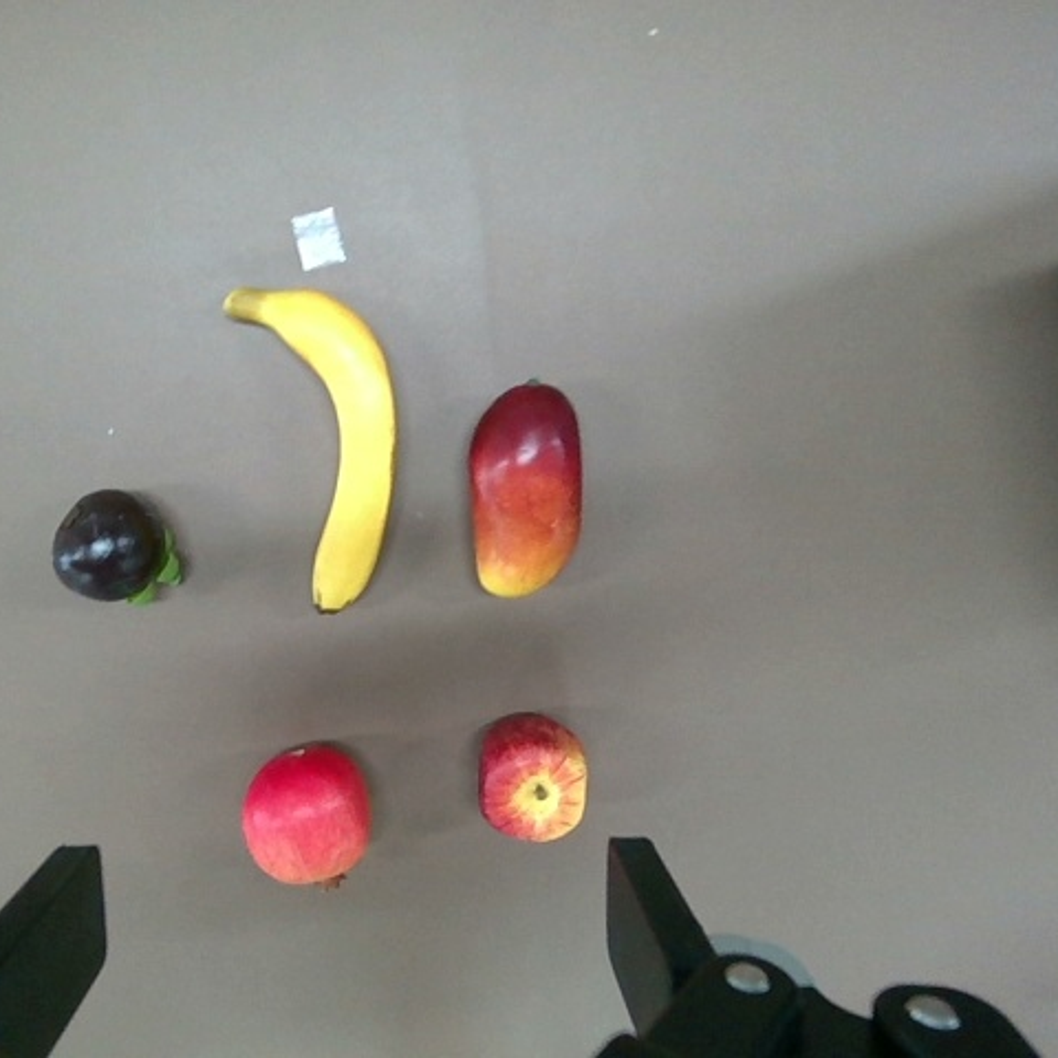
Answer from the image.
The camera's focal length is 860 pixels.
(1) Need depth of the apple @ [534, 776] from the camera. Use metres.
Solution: about 0.487 m
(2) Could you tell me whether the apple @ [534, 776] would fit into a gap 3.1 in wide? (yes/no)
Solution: yes
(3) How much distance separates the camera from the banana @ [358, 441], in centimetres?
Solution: about 47.3 cm
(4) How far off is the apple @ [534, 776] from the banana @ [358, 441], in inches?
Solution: about 8.4 in
